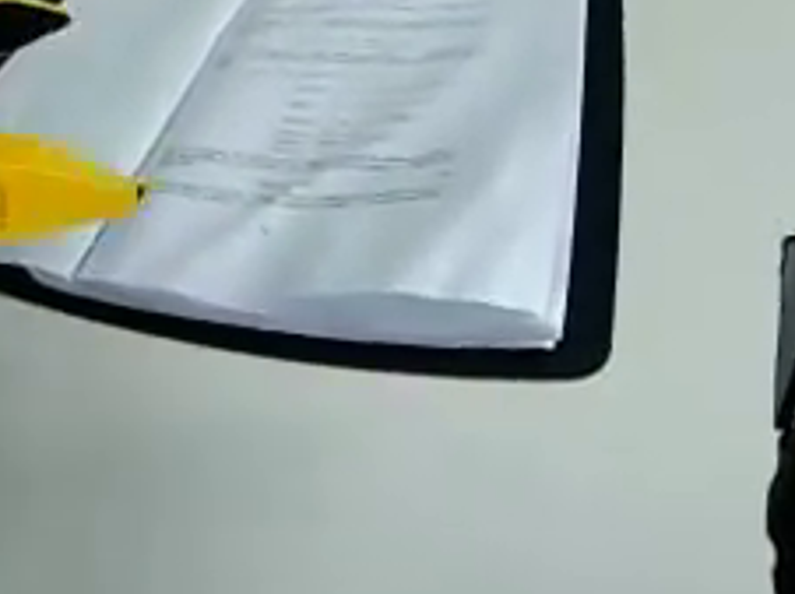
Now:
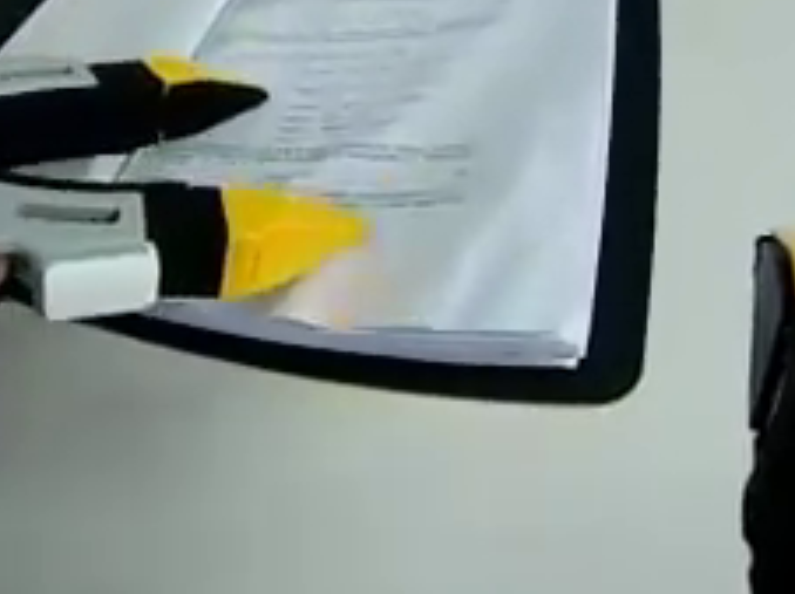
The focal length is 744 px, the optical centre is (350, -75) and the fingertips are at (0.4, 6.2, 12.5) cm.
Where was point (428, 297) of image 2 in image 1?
[411, 284]
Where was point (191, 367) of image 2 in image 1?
[183, 354]
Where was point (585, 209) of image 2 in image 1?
[558, 205]
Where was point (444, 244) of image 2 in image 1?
[427, 236]
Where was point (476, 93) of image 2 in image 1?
[459, 111]
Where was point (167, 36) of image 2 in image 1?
[167, 57]
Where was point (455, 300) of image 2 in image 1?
[436, 286]
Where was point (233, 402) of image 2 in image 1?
[222, 385]
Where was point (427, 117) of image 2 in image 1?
[415, 133]
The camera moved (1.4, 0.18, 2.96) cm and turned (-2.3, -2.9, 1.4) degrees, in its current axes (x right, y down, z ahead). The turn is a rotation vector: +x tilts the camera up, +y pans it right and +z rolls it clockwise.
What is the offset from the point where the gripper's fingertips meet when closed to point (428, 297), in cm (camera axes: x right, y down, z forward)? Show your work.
Match in image 1: (411, 284)
Lens distortion: large, but it has little effect on this depth
With the camera's turn undone = (411, 284) rotated by (2.3, 2.9, -1.4) degrees = (456, 248)
Shift in y = 248 − 297 = -49 px
Pixels from centre = 248 − (-75) = 323 px
Depth = (focal length × move down − pixels from centre × move ahead) / shift = (744 × 0.18 − 323 × 2.96) / (-49) = (133.92 − 956.08) / (-49) = -822.16 / (-49) = 16.8 cm
Right of the camera ≈ 1.9 cm
Down from the camera ≈ 9.3 cm
From the fingertips = (right, down, depth) − fingertips = (1.9, 9.3, 16.8) − (0.4, 6.2, 12.5) = (1.5, 3.1, 4.3) cm
If I closed now, would that point be between the fingertips? no
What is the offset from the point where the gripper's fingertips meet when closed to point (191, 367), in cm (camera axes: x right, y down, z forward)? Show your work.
Match in image 1: (183, 354)
Lens distortion: large, but it has little effect on this depth
With the camera's turn undone = (183, 354) rotated by (2.3, 2.9, -1.4) degrees = (235, 315)
Shift in y = 315 − 367 = -52 px
Pixels from centre = 315 − (-75) = 390 px
Depth = (focal length × move down − pixels from centre × move ahead) / shift = (744 × 0.18 − 390 × 2.96) / (-52) = (133.92 − 1154.4) / (-52) = -1020.48 / (-52) = 19.6 cm
Right of the camera ≈ -4.9 cm
Down from the camera ≈ 13.6 cm
From the fingertips = (right, down, depth) − fingertips = (-4.9, 13.6, 19.6) − (0.4, 6.2, 12.5) = (-5.3, 7.4, 7.1) cm
If I closed now, would that point be between the fingertips? no
